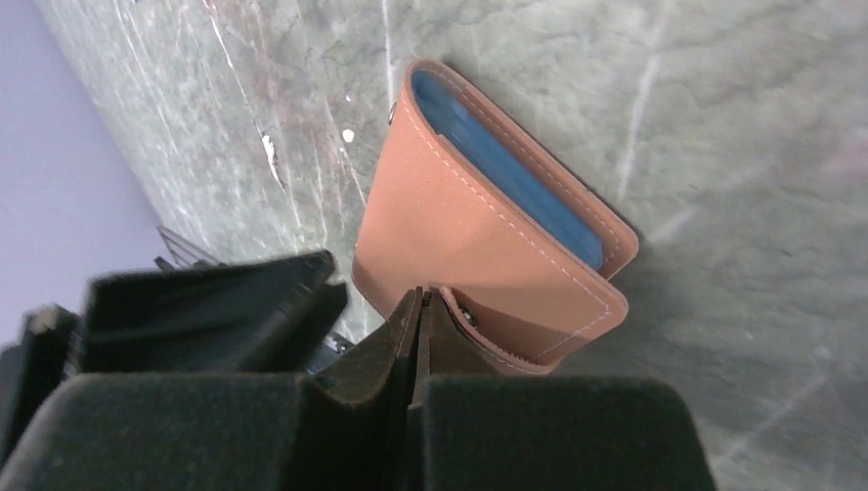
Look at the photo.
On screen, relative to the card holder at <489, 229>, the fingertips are lower.
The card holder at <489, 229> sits 51 mm from the gripper's fingertips.
